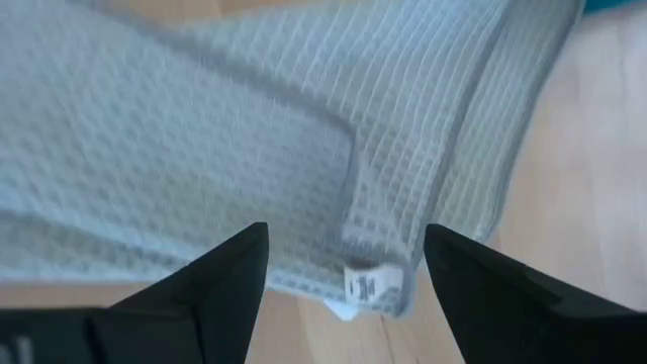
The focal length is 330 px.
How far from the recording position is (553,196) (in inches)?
9.13

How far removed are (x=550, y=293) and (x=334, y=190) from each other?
116 millimetres

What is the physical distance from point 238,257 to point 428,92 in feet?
0.51

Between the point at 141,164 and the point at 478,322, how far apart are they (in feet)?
0.45

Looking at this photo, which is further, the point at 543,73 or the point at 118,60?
the point at 543,73

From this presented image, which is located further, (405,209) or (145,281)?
(405,209)

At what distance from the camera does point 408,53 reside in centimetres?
18.3

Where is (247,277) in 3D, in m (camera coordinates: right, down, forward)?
(-0.015, 0.019, 0.066)

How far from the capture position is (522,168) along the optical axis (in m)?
0.22

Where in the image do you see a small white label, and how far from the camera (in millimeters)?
(361,283), 161 millimeters

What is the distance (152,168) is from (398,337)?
0.540 feet

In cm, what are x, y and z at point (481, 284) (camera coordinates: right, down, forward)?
(3.6, 2.3, 7.4)

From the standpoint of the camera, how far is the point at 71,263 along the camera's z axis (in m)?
0.13

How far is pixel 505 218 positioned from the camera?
219 millimetres

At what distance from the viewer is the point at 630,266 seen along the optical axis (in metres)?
0.26

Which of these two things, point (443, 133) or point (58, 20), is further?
point (443, 133)

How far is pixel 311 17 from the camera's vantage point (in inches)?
6.58

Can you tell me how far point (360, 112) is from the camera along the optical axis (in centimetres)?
17.4
